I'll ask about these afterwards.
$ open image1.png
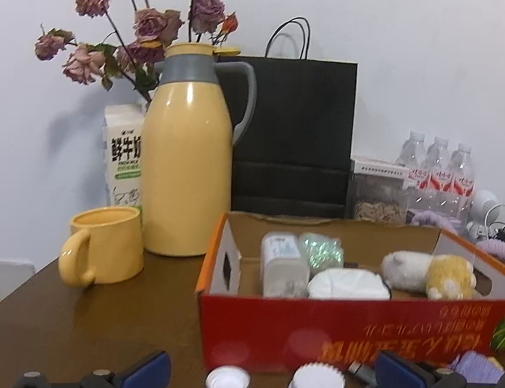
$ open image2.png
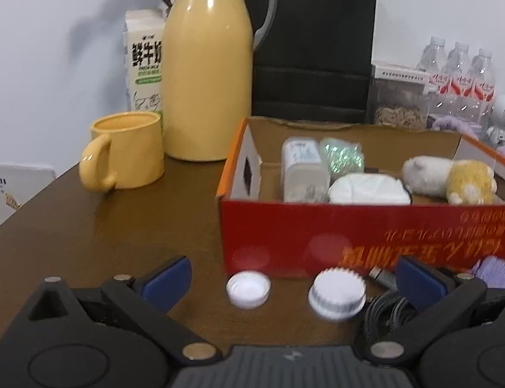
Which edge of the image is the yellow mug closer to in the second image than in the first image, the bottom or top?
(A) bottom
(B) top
B
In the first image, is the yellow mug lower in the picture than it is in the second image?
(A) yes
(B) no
A
